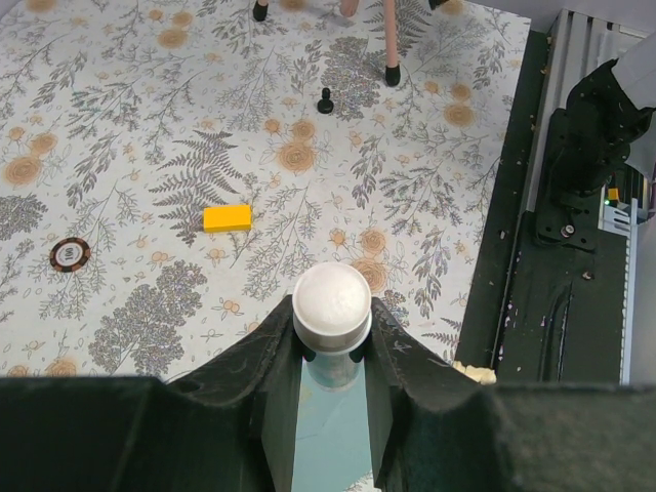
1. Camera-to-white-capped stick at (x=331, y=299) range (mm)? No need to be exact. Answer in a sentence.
From the viewpoint of this photo, the white-capped stick at (x=331, y=299) is 96 mm away.
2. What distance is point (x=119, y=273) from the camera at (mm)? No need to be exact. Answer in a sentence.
The distance from the camera to point (x=119, y=273) is 460 mm.
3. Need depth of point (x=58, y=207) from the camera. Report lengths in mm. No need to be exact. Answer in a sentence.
Point (x=58, y=207) sits 492 mm from the camera.
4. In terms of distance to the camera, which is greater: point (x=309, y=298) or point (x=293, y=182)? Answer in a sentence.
Of point (x=309, y=298) and point (x=293, y=182), the one with the larger depth is point (x=293, y=182).
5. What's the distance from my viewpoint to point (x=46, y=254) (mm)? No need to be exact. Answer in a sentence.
Point (x=46, y=254) appears at a camera distance of 467 mm.
